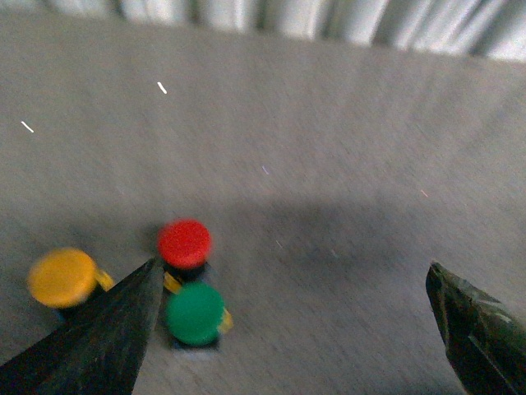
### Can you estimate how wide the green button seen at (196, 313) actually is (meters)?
0.040 meters

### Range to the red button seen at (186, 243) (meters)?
0.244 meters

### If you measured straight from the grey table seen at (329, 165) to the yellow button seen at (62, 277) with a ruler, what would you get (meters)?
0.339 meters

